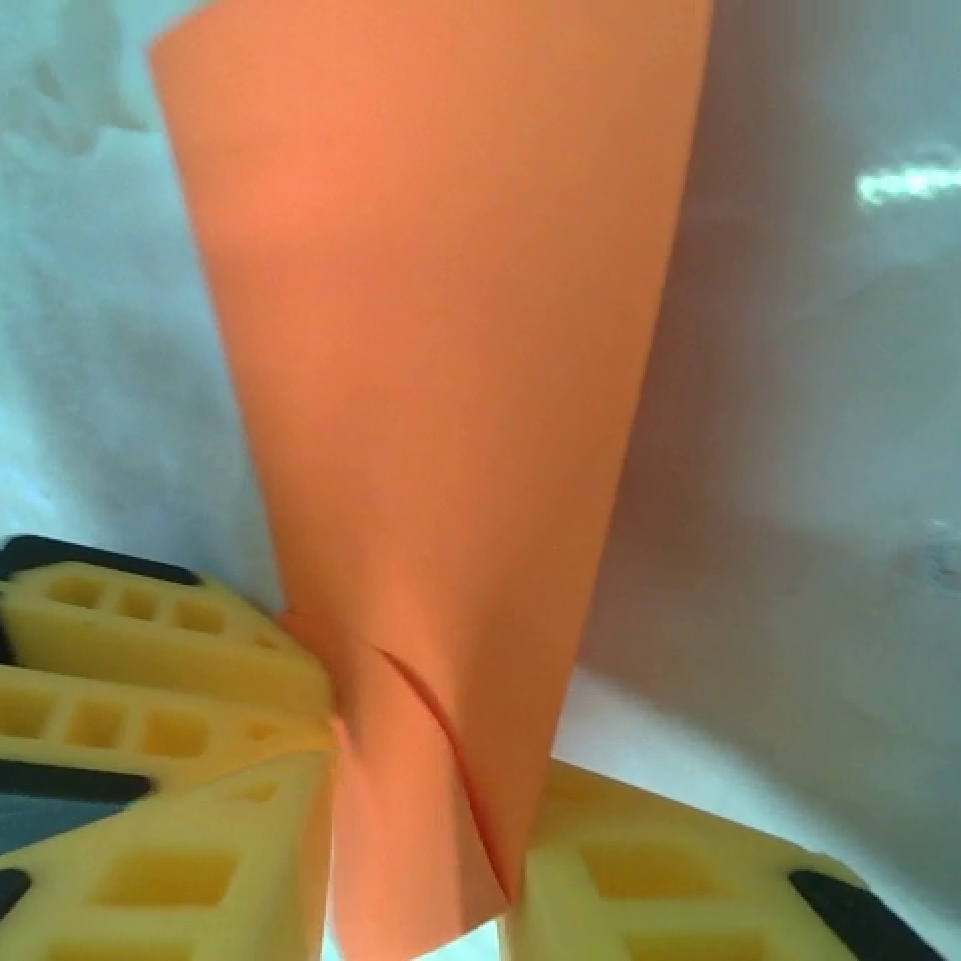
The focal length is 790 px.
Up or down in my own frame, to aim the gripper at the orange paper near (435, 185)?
up
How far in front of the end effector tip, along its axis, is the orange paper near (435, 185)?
about 3.2 cm
